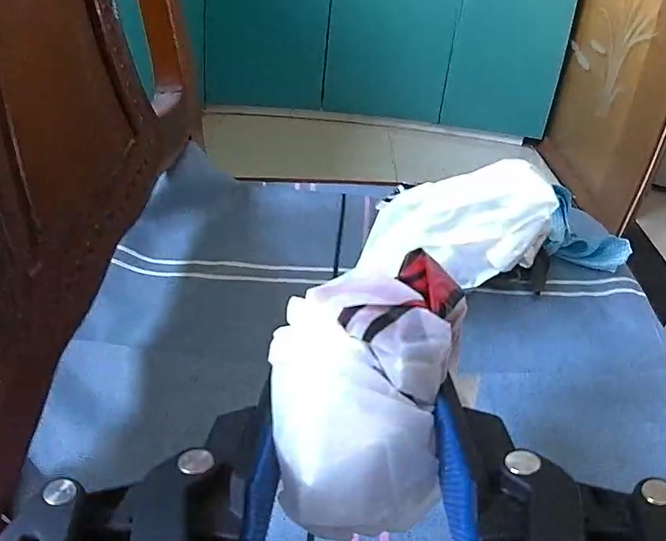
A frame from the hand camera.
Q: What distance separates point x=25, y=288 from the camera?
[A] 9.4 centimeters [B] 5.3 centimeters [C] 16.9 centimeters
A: C
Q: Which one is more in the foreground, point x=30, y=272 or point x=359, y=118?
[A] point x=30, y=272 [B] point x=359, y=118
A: A
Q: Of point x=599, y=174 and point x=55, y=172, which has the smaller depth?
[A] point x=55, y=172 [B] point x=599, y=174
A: A
